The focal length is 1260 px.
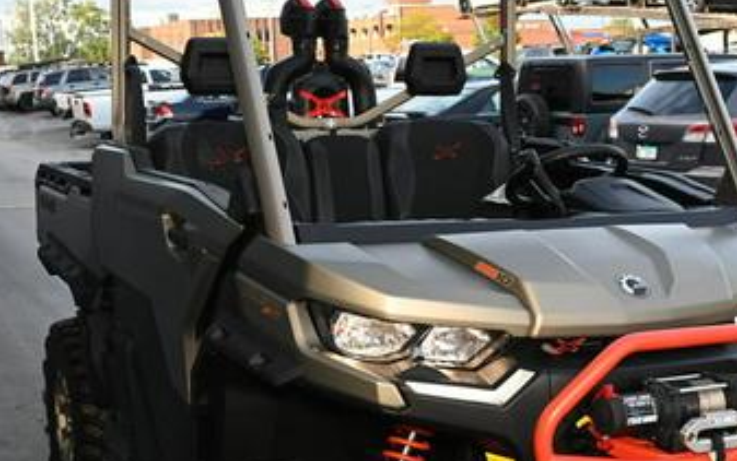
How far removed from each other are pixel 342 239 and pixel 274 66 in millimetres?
1208

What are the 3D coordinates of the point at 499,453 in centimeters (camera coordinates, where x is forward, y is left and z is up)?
(294, -31, -53)

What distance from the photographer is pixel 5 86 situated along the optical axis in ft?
163

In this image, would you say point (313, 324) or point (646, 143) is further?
point (646, 143)

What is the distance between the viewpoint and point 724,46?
964 inches

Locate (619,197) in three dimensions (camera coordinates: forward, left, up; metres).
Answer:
(3.94, -0.79, 0.10)

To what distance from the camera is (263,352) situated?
3.13 m

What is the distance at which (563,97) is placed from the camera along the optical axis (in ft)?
14.4

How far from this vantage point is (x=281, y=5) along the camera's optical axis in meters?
4.46

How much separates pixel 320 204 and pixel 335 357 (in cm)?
129

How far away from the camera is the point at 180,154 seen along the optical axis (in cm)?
434

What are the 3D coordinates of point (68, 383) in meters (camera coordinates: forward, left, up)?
(4.90, 1.18, -0.60)

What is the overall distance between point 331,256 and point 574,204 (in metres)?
1.23

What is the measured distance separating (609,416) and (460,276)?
484mm

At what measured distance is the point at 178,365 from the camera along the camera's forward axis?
360 cm

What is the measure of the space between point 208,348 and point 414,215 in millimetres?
1170

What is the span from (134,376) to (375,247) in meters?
1.29

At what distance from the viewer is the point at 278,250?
315 cm

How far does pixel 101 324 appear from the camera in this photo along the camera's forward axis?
454 centimetres

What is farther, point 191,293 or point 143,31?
point 143,31

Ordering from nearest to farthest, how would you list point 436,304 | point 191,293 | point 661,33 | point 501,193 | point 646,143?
point 436,304 < point 191,293 < point 501,193 < point 646,143 < point 661,33

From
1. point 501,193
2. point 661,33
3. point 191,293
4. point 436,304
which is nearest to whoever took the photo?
point 436,304

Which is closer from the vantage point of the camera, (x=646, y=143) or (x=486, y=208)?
(x=486, y=208)
